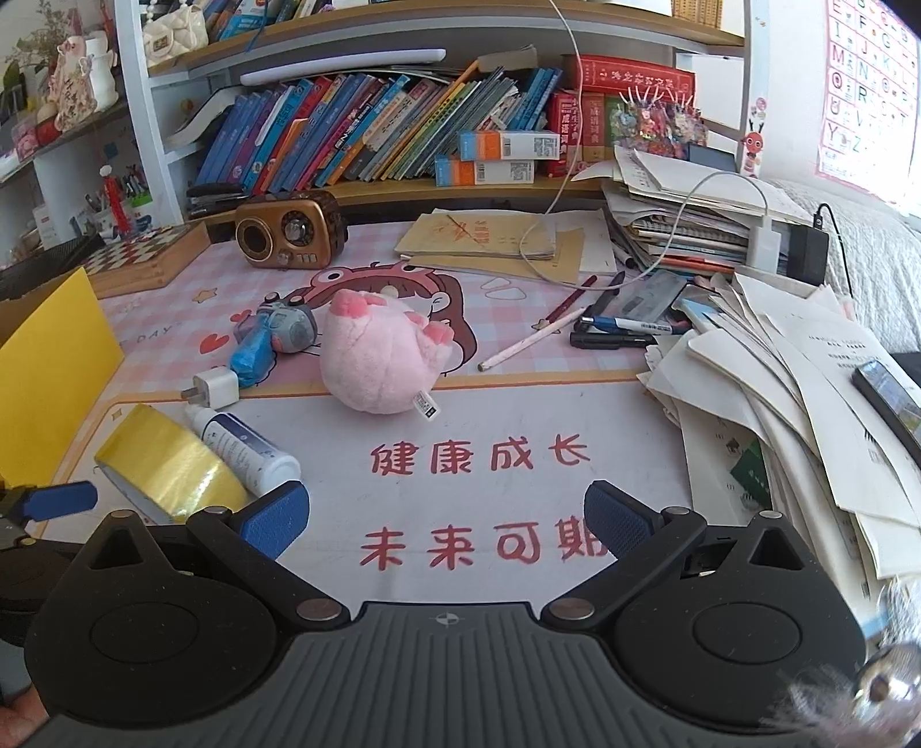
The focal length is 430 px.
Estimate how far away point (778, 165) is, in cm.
69.6
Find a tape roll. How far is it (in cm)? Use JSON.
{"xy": [155, 461], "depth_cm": 18.0}
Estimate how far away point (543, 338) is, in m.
0.360
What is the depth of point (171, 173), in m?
0.560
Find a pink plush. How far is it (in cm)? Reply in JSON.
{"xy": [381, 351], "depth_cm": 25.8}
